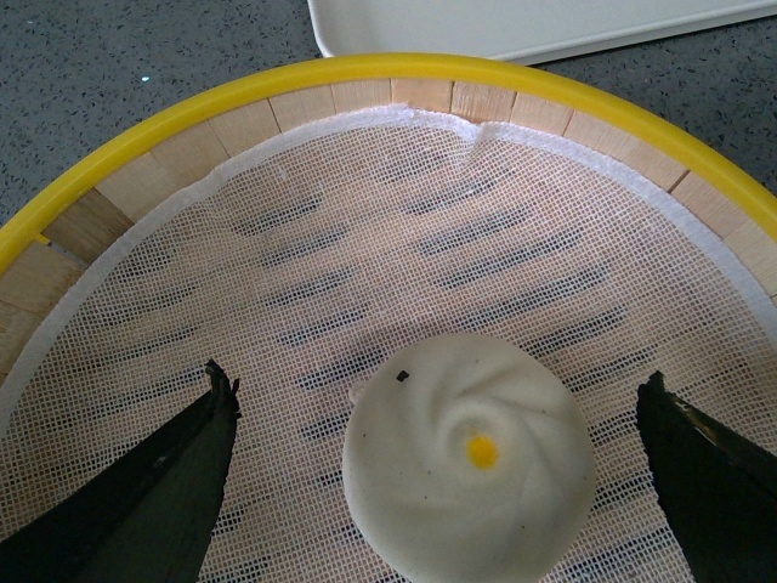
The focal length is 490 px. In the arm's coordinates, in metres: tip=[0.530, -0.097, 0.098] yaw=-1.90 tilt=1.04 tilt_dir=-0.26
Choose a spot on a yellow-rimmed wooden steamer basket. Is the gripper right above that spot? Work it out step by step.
Yellow-rimmed wooden steamer basket: pixel (159, 135)
Where the gripper would land: (430, 400)
Gap right in the picture ~ -0.066 m
Gap up in the picture ~ 0.064 m
Picture right, in the arm's axes = (cos(yaw), sin(yaw)) = (cos(-1.90), sin(-1.90)) = (-0.323, -0.946)
Picture up, in the arm's axes = (-sin(yaw), cos(yaw)) = (0.946, -0.323)
Move = gap right * picture right + gap up * picture up = -0.066 * (-0.323, -0.946) + 0.064 * (0.946, -0.323) = (0.082, 0.042) m
New position = tip + move = (0.530, -0.097) + (0.082, 0.042) = (0.612, -0.055) m
Distance to move = sqrt(0.082**2 + 0.042**2) = 0.092 m
Lined up (within 0.02 m)? 0.092 >= 0.02, so no
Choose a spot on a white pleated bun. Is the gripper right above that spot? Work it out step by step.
White pleated bun: pixel (469, 474)
Where the gripper would land: (430, 400)
Gap right in the picture ~ 0.006 m
Gap up in the picture ~ -0.016 m
Picture right, in the arm's axes = (cos(yaw), sin(yaw)) = (cos(-1.90), sin(-1.90)) = (-0.323, -0.946)
Picture up, in the arm's axes = (-sin(yaw), cos(yaw)) = (0.946, -0.323)
Move = gap right * picture right + gap up * picture up = 0.006 * (-0.323, -0.946) + (-0.016) * (0.946, -0.323) = (-0.017, -0.001) m
New position = tip + move = (0.530, -0.097) + (-0.017, -0.001) = (0.513, -0.098) m
Distance to move = sqrt((-0.017)**2 + (-0.001)**2) = 0.017 m
Lined up (within 0.02 m)? 0.017 < 0.02, so yes
